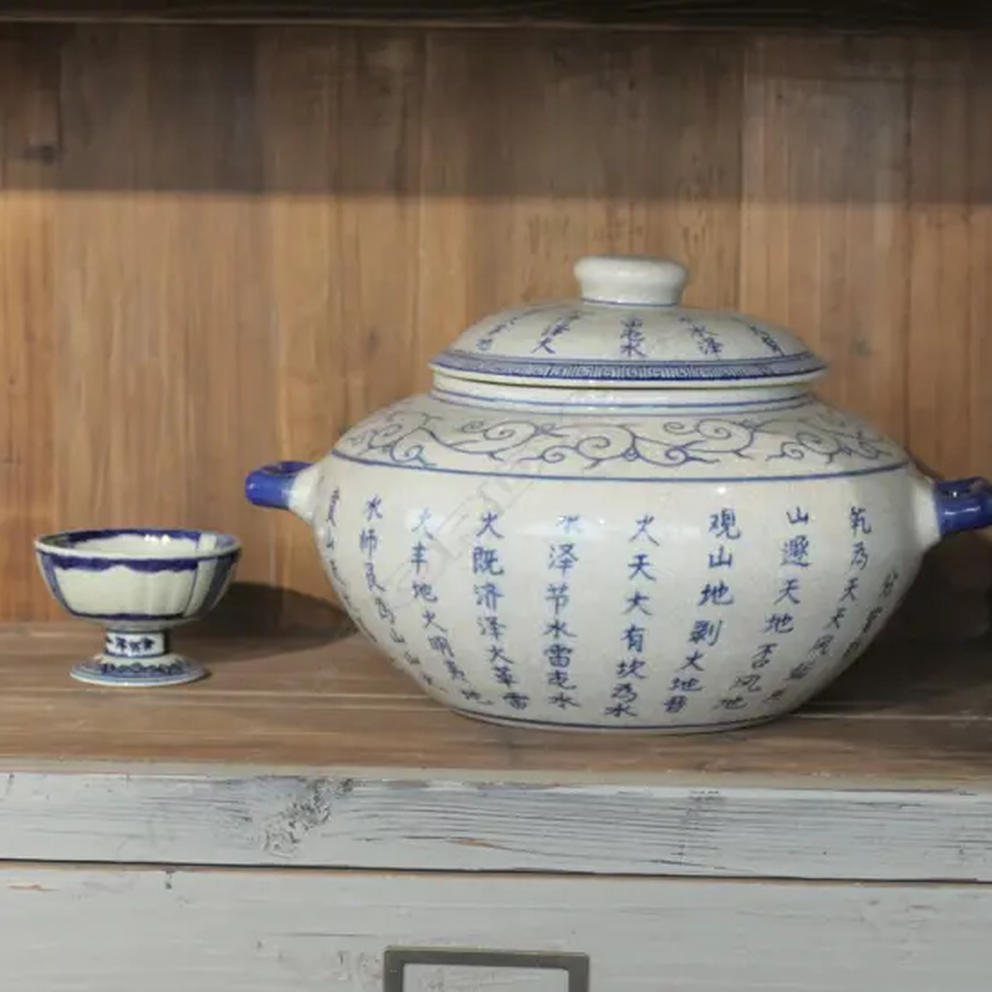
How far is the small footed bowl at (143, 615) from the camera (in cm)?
174.2
